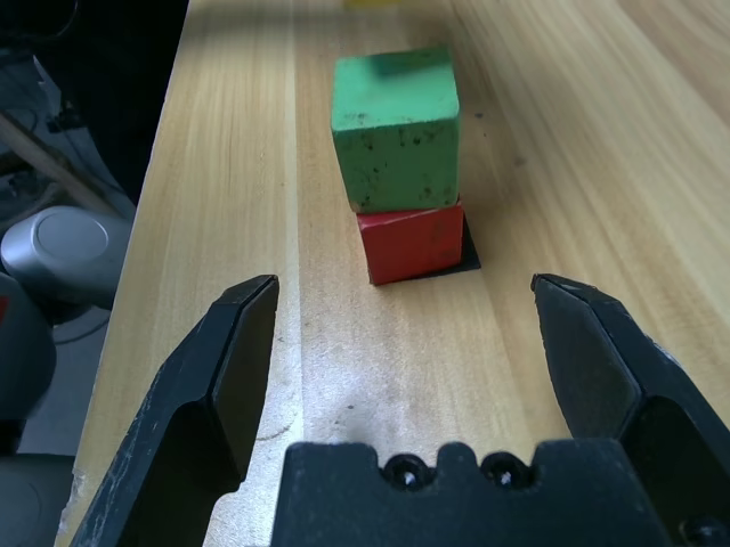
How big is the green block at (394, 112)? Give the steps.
Actual span ≈ 5.4 cm
Edge pixels: (389, 54), (404, 208)
Apparent span = √((404 - 389)² + (208 - 54)²) = 155 px
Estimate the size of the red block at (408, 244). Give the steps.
Actual span ≈ 3.9 cm
Edge pixels: (366, 249), (461, 238)
Apparent span = √((461 - 366)² + (249 - 238)²) = 96 px
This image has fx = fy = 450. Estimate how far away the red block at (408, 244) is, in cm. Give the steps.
Distance = focal length · actual span / apparent span = 450 · 3.9 / 96 = 18.3 cm
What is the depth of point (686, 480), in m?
0.07
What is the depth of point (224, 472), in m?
0.09
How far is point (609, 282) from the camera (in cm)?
18.2
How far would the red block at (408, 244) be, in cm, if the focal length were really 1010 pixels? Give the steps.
Distance = focal length · actual span / apparent span = 1010 · 3.9 / 96 = 41.0 cm
